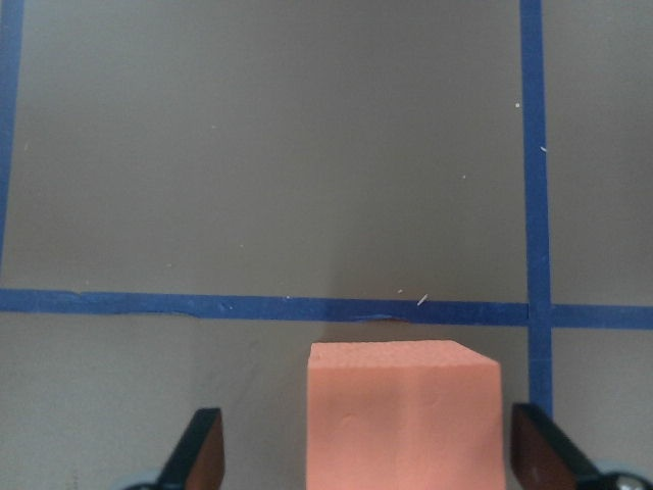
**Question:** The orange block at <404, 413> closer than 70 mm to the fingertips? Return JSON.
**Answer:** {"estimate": true}

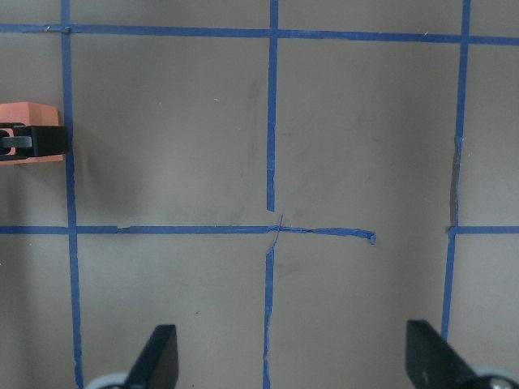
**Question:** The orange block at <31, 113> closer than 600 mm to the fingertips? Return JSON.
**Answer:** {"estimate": true}

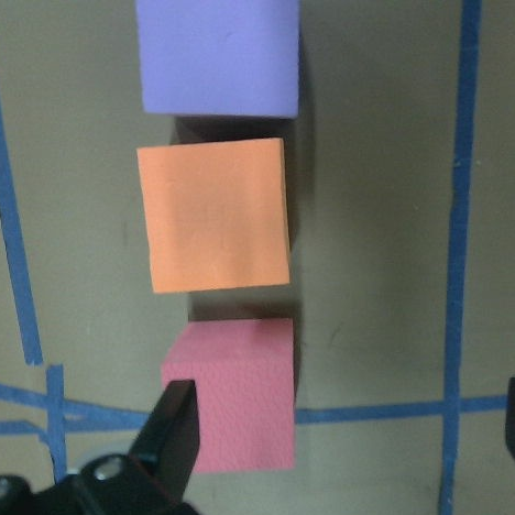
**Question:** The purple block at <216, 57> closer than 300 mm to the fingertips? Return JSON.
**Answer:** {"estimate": true}

